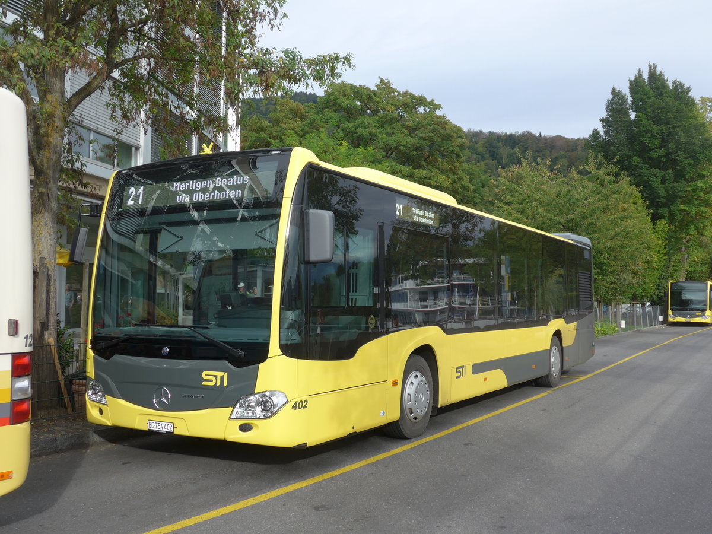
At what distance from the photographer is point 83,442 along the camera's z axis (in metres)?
7.41

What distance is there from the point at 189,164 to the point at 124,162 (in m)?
13.0

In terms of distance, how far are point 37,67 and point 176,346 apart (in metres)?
5.36

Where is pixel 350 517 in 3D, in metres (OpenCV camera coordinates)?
(-0.04, 1.88, 4.92)

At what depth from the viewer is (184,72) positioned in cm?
1048

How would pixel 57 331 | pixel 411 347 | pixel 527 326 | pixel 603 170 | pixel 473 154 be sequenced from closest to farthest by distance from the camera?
pixel 411 347 → pixel 57 331 → pixel 527 326 → pixel 603 170 → pixel 473 154

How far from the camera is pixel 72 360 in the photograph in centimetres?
966

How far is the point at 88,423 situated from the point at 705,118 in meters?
61.8

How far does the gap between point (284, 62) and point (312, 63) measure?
0.48m

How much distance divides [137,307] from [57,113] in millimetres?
3789

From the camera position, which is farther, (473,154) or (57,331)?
(473,154)

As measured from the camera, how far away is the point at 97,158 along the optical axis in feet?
55.9

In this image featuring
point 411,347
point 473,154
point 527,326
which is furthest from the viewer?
point 473,154

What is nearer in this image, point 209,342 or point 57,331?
point 209,342

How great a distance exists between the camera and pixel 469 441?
7688mm

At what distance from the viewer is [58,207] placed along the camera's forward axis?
1058cm

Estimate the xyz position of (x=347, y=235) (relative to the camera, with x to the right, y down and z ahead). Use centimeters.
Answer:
(-8, -33, 677)

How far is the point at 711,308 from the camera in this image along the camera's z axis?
148 ft

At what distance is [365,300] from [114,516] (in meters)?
3.14

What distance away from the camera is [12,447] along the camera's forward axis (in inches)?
162

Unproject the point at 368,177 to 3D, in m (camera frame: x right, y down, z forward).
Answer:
(0.14, -1.00, 7.35)

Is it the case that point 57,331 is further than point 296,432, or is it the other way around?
point 57,331

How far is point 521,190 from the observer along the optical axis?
3209 centimetres
